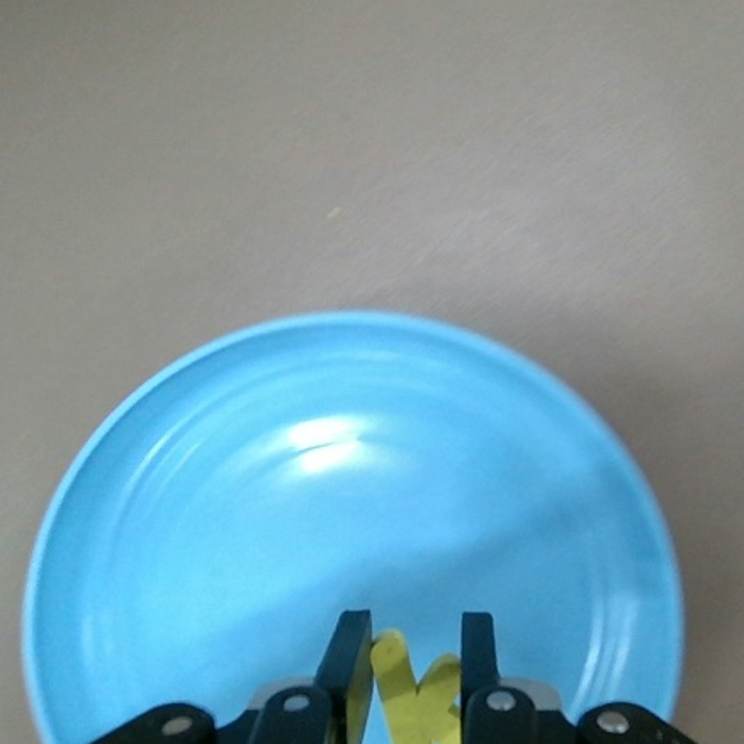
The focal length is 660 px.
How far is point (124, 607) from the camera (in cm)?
20.7
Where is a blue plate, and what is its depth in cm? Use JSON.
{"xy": [320, 466], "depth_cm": 21.1}
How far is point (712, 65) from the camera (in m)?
0.21
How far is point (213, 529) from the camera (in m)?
0.21
